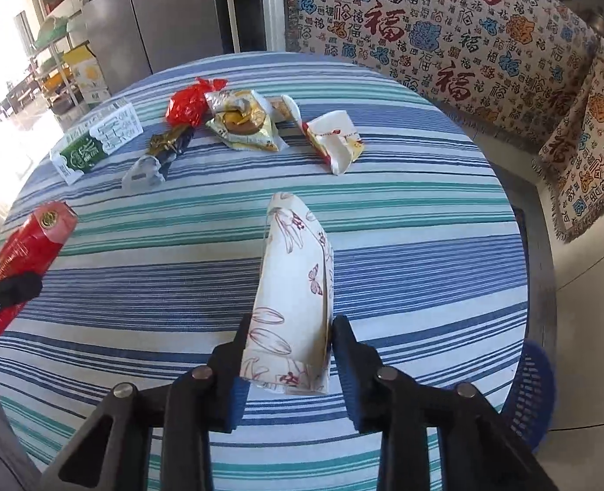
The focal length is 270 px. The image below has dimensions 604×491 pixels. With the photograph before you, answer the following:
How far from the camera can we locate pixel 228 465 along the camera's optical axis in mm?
117

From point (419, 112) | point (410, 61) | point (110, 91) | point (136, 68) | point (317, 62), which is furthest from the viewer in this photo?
point (110, 91)

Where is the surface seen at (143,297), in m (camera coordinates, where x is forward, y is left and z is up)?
(0.170, 0.116, -0.038)

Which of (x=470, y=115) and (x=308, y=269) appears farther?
(x=470, y=115)

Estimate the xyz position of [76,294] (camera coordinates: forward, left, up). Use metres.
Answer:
(0.166, 0.191, -0.041)

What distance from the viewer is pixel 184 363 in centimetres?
14.9

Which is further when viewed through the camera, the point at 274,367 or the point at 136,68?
the point at 136,68

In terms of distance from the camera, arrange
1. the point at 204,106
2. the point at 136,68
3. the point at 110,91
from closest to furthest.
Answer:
the point at 204,106, the point at 136,68, the point at 110,91

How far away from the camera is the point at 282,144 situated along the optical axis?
9.18 inches

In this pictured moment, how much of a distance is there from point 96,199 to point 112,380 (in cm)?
18.4

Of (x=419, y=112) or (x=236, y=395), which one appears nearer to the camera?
(x=236, y=395)

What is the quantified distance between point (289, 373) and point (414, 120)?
31.6cm

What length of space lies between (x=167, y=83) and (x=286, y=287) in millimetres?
434

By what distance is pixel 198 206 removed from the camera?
0.211 metres

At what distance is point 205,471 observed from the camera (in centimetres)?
4.1

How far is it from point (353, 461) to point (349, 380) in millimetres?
97

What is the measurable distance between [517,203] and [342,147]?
101.3cm

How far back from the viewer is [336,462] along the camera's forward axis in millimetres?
121

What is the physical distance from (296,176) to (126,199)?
0.541 feet

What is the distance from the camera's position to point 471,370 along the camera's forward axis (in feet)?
0.483

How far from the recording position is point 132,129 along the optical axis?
25.8cm

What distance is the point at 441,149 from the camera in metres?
0.261

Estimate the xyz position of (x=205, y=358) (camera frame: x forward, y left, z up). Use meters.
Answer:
(0.152, 0.061, -0.072)
